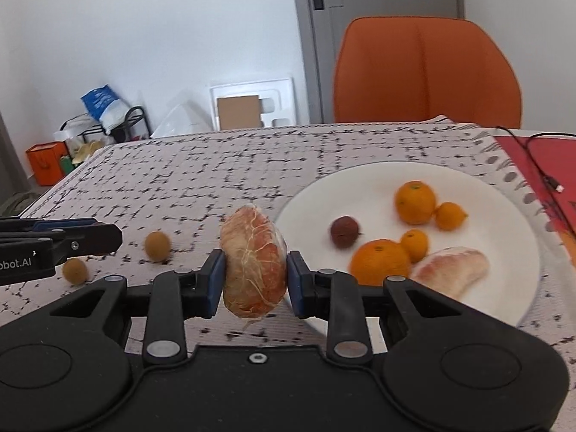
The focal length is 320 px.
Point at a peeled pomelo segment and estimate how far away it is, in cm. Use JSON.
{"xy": [253, 262], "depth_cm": 12.6}
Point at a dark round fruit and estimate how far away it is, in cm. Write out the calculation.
Pixel: (344, 230)
Edge pixels: (339, 217), (349, 247)
Span in pixels = sqrt((349 - 339)^2 + (247 - 217)^2) = 32 px
True span ≈ 2.5 cm
Depth = focal length * true span / span in pixels = 320 * 2.5 / 32 = 25.0 cm
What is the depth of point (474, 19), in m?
1.12
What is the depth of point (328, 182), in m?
0.28
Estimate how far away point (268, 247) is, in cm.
13.1
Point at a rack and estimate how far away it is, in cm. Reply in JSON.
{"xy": [133, 123], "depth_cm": 180.3}
